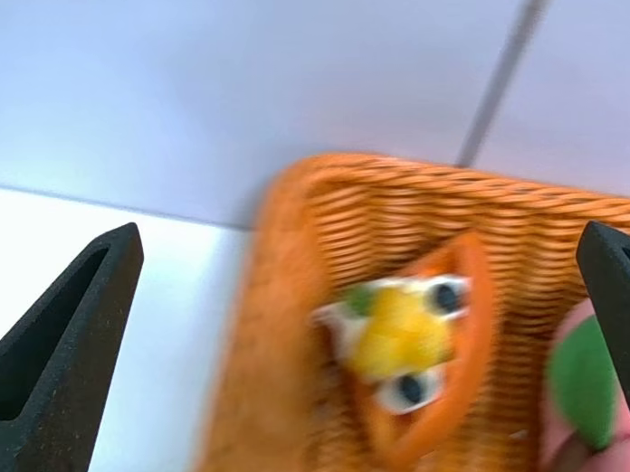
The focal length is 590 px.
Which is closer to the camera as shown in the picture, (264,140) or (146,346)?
(264,140)

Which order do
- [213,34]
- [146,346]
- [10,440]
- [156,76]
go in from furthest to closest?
[146,346] → [156,76] → [213,34] → [10,440]

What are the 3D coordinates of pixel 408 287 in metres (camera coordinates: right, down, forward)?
(0.038, 0.022, 0.242)

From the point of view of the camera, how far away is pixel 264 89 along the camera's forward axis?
9.99 inches

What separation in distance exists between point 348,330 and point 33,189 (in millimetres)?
225

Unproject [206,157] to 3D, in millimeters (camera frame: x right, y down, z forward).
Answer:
(-55, -39, 301)

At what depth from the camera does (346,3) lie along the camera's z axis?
211 mm

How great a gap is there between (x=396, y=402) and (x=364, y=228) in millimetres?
85

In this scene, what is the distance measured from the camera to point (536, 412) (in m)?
0.29

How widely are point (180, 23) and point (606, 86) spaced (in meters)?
0.16

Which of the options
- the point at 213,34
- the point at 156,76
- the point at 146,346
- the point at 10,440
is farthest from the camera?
the point at 146,346

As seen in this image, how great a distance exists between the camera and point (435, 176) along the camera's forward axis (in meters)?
0.27

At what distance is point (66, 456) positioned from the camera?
85mm

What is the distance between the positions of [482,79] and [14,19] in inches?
7.51

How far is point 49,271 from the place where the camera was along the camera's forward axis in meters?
0.33

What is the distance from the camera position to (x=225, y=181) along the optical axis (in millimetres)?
315

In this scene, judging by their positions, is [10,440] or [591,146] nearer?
[10,440]

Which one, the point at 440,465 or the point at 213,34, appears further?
the point at 440,465

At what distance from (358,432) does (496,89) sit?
0.17m

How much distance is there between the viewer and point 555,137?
0.813 ft

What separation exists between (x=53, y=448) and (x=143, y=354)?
23.9 centimetres

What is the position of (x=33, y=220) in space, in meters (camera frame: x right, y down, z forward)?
(-0.170, -0.009, 0.352)

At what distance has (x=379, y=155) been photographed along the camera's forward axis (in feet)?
0.89
